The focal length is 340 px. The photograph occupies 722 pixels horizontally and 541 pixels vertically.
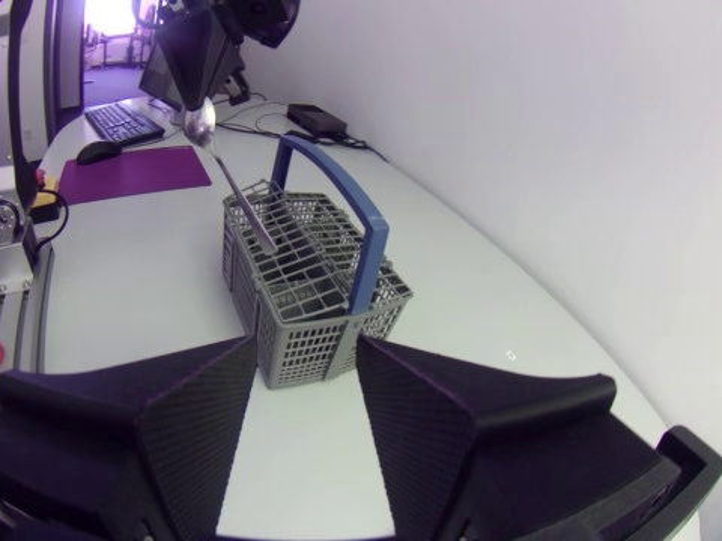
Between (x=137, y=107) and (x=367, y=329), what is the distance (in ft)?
3.99

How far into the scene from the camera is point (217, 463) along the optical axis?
3.27 inches

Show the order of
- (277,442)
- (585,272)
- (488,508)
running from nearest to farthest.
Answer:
(488,508), (277,442), (585,272)

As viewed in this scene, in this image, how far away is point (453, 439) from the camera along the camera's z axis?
0.06 meters

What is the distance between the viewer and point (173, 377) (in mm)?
62

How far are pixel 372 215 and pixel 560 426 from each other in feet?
0.75

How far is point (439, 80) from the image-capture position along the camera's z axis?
79.7 cm

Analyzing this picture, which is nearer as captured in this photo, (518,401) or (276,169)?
(518,401)

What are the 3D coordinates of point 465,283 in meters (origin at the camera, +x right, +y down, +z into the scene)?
(0.195, 0.025, 0.618)

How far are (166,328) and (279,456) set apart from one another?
206 millimetres

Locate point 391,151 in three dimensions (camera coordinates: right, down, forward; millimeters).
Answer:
(102, -366, 1012)

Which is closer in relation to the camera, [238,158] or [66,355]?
[66,355]

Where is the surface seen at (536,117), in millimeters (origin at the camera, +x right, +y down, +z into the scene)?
(395, -321, 625)

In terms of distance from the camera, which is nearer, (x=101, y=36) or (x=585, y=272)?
(x=585, y=272)

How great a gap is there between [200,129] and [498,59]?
75.1cm

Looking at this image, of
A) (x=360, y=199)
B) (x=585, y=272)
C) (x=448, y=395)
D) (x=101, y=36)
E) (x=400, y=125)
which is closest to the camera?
(x=448, y=395)

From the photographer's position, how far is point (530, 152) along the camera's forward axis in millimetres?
663

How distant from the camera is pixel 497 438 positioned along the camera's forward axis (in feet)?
0.17

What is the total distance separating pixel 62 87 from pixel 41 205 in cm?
435.9

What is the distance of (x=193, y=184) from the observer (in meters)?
0.64

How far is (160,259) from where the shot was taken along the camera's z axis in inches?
17.62

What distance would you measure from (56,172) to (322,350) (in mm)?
758

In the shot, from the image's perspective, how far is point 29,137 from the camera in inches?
60.94
